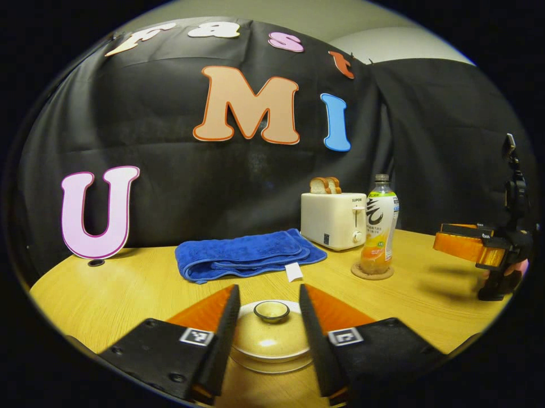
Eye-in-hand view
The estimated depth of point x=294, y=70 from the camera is 0.537 m.
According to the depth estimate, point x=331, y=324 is 0.073 m from the camera.
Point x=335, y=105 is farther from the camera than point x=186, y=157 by 0.139 m.
